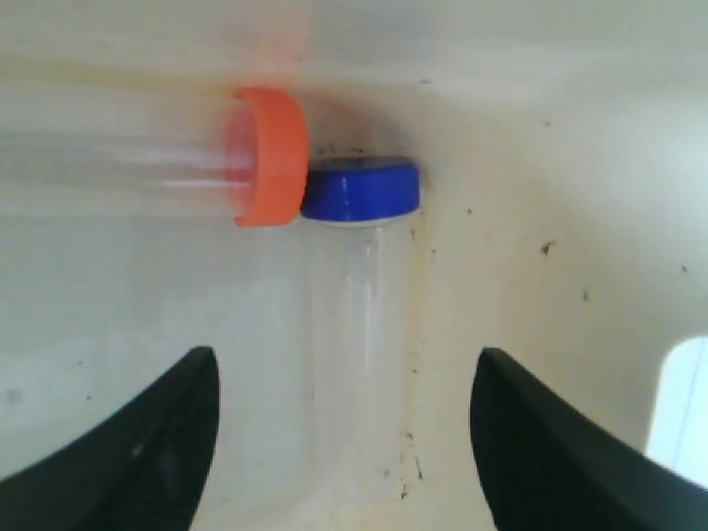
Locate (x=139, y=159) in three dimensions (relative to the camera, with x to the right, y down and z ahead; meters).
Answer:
(-0.054, -0.021, 0.139)

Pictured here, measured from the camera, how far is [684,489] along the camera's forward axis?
0.069 m

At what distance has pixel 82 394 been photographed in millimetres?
146

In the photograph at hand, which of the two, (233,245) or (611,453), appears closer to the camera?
(611,453)

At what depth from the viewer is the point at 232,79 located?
14.4 centimetres

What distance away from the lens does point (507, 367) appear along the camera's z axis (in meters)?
0.107

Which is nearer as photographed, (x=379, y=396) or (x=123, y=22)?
(x=123, y=22)

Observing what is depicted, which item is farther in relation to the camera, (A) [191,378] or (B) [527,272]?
(B) [527,272]

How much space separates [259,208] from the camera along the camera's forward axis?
14.0cm

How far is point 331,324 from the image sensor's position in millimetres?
178

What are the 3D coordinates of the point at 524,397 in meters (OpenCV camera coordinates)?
(0.030, 0.027, 0.095)

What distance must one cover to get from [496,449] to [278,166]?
80 mm

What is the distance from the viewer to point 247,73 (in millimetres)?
145

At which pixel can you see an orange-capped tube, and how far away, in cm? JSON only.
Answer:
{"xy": [267, 154], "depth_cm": 13.4}

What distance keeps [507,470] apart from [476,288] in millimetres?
66

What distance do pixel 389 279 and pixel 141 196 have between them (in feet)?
0.270

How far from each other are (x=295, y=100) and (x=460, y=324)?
82 mm

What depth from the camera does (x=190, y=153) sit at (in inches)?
5.67
